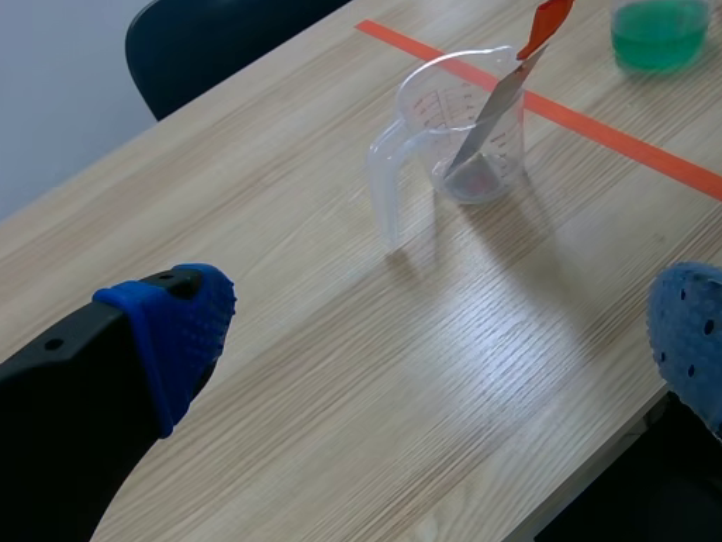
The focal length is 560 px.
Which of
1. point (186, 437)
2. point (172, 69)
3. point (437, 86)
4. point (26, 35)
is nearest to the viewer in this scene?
point (186, 437)

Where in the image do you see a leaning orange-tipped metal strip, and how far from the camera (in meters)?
(494, 114), 0.350 meters

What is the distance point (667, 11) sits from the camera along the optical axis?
0.414 meters

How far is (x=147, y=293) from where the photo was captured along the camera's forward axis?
0.093m

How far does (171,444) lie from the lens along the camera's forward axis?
37.9cm

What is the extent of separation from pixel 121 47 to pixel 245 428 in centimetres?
102.5

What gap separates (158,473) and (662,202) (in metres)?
0.386

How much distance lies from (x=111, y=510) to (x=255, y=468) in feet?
0.326

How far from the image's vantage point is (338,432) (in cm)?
34.5

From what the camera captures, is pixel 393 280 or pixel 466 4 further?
pixel 466 4

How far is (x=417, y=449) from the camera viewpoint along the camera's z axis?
0.321 metres

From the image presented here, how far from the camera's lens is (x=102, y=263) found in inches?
20.83

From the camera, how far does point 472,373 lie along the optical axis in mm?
339

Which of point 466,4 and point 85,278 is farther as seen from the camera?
point 466,4

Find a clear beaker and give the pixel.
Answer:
(428, 149)

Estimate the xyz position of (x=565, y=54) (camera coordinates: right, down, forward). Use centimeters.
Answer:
(19.3, -20.5, 50.7)

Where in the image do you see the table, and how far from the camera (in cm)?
(296, 283), 43.4 cm

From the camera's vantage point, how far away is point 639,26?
0.432 m

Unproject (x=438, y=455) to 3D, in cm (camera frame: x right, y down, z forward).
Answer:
(4.5, 10.6, 31.5)

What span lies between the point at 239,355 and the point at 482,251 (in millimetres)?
191
